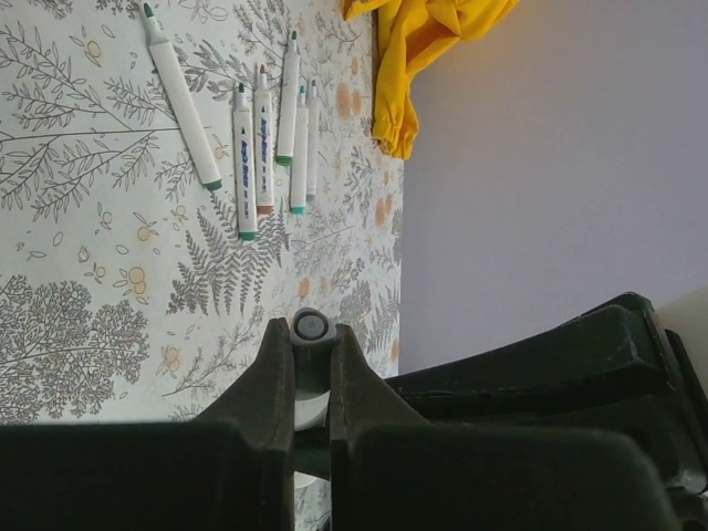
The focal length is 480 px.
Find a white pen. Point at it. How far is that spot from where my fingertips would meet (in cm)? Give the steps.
Where the fingertips would meet: pixel (317, 330), depth ≈ 14.9 cm
White pen: pixel (291, 60), depth ≈ 39.3 cm
Forward = object depth - fingertip depth = 39.3 - 14.9 = 24.4 cm
Right of the fingertips ≈ -2.5 cm
Down from the fingertips ≈ -19.3 cm
Distance = sqrt(forward^2 + right^2 + down^2) = sqrt(24.4^2 + (-2.5)^2 + (-19.3)^2) = 31.2 cm
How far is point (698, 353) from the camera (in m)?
0.141
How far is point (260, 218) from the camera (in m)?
0.384
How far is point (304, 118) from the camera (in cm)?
41.6
